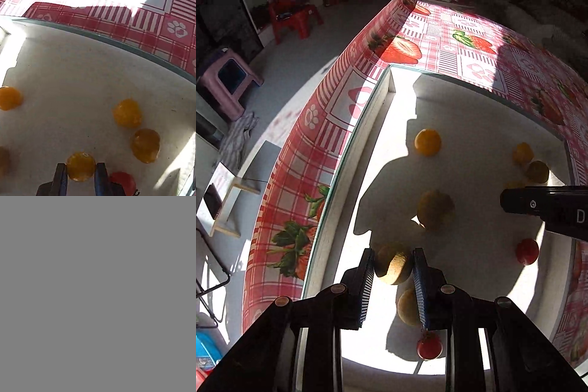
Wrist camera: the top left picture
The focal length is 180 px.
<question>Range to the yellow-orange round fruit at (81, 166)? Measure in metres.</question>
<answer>I'd estimate 0.111 metres.</answer>
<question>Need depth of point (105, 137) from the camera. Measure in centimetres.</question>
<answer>I'd estimate 13.4 centimetres.</answer>
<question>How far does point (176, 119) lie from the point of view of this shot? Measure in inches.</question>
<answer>Somewhere near 5.1 inches.</answer>
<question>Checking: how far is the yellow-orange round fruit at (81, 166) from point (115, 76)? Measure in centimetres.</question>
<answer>Around 7.3 centimetres.</answer>
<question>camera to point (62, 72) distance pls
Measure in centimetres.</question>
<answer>It's roughly 14.9 centimetres from the lens.</answer>
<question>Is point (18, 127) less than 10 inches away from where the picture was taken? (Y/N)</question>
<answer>Y</answer>
